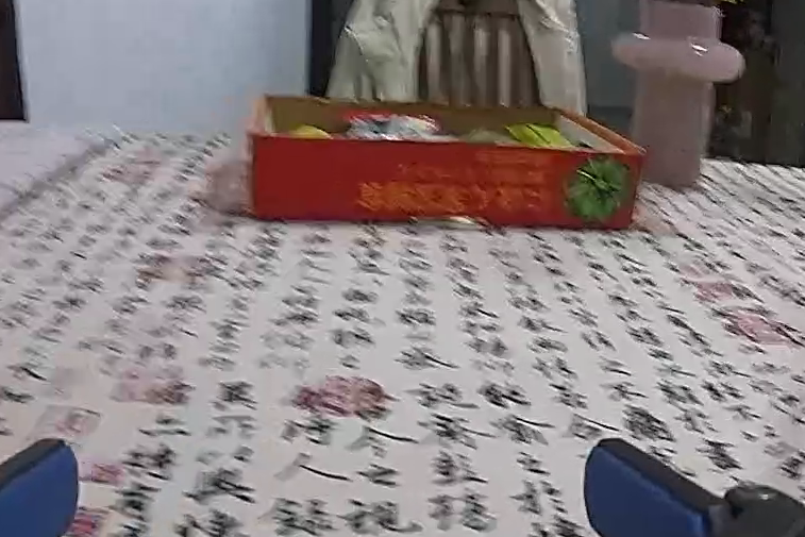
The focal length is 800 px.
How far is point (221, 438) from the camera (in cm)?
32.5
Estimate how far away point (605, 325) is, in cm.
44.8
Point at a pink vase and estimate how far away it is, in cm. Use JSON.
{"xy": [680, 55], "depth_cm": 74.9}
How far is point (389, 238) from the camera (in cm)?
58.8
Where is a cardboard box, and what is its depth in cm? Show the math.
Position in the image: (302, 175)
Edges: (250, 157), (641, 167)
Size in the image = sqrt((641 - 250)^2 + (167 - 157)^2) = 391 px
Physical size ≈ 31.3 cm
Distance = focal length * physical size / size in the image = 800 * 31.3 / 391 = 64.0 cm
